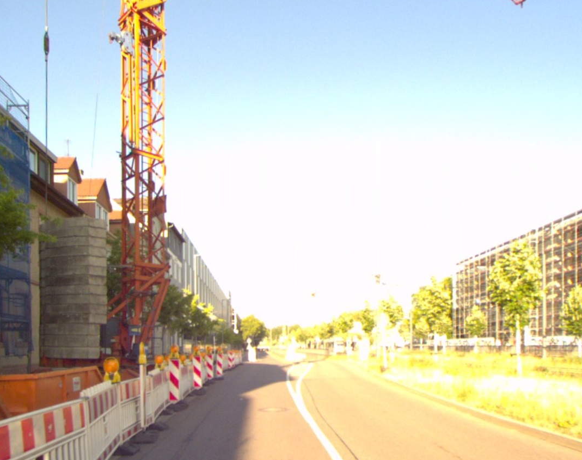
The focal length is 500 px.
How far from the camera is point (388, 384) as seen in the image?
18.3 metres

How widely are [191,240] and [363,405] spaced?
6240cm

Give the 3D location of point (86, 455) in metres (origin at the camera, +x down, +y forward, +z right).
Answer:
(2.37, 4.74, -2.19)

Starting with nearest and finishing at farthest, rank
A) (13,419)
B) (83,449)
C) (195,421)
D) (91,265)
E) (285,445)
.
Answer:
(83,449) → (13,419) → (285,445) → (195,421) → (91,265)

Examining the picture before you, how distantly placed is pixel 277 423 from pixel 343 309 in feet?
169

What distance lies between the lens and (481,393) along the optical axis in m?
13.4

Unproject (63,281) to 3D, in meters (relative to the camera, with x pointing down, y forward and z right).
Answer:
(1.43, 13.37, -6.36)

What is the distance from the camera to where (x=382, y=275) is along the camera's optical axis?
45.8 meters

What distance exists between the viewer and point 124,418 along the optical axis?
705cm

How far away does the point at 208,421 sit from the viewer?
1030cm

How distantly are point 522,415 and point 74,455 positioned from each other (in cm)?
890

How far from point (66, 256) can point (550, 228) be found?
8578 centimetres

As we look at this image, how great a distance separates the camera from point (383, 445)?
24.6 feet

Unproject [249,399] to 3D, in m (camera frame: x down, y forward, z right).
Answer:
(5.24, 14.64, -1.34)

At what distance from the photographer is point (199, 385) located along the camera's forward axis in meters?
15.5

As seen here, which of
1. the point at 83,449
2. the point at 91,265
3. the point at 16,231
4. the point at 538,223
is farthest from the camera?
the point at 538,223

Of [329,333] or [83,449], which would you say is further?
[329,333]

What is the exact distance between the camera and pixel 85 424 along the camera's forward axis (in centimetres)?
473

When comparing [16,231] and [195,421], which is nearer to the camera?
[16,231]

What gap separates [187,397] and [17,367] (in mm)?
8472

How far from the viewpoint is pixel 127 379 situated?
499 inches

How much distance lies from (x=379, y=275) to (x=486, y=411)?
119ft

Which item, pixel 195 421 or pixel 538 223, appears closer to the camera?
pixel 195 421
